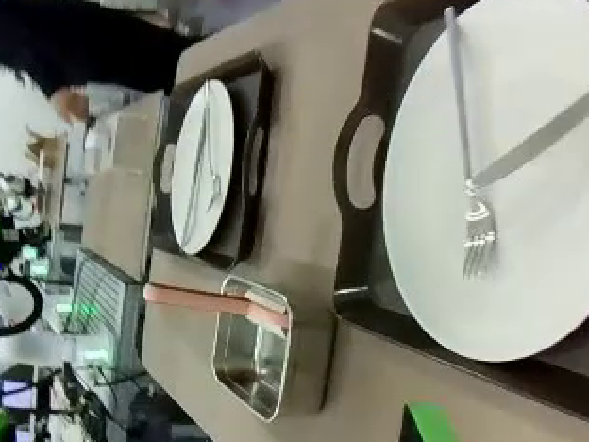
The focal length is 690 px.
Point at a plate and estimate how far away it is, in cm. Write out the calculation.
Location: (202, 152)
Endpoints: (194, 254), (211, 81)
Size in the image = √((211 − 194)² + (254 − 81)²) = 174 px
Actual size ≈ 26.5 cm
Distance = focal length × actual size / size in the image = 690 × 26.5 / 174 = 105.1 cm
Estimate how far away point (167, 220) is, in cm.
121.7
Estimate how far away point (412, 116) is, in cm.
54.2
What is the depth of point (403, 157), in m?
0.550
